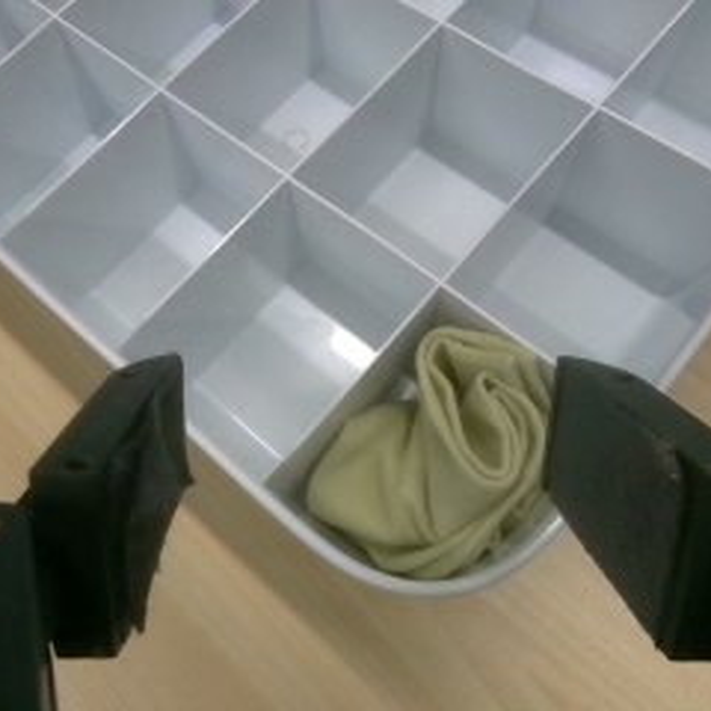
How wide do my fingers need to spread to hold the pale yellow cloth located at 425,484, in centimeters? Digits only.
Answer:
5.4
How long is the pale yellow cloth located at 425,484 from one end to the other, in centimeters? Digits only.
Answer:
7.8
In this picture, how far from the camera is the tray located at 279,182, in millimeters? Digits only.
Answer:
207
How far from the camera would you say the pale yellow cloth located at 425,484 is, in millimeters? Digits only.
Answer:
186
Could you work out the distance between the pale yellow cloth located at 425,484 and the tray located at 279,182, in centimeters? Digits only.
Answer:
10.4
